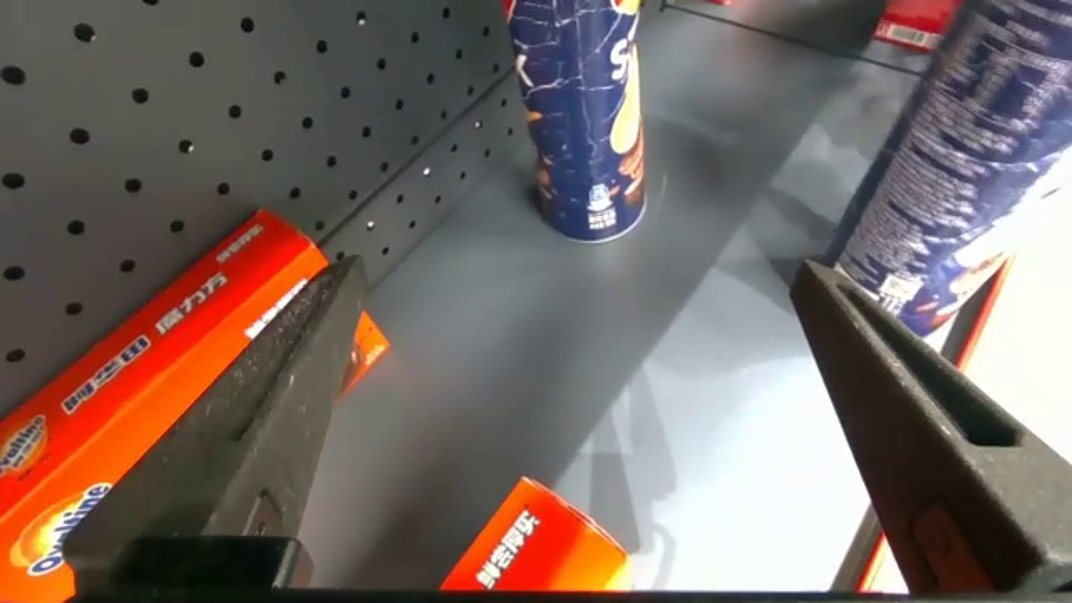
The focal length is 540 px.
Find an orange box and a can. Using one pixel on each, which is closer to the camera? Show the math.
Orange box: pixel (541, 550), depth: about 15.9 cm
Can: pixel (575, 34), depth: about 21.6 cm
Comparison: 15.9 < 21.6
Closer to the camera: orange box
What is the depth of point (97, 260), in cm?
21.3
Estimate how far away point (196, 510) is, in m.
0.065
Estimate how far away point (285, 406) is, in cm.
8.4
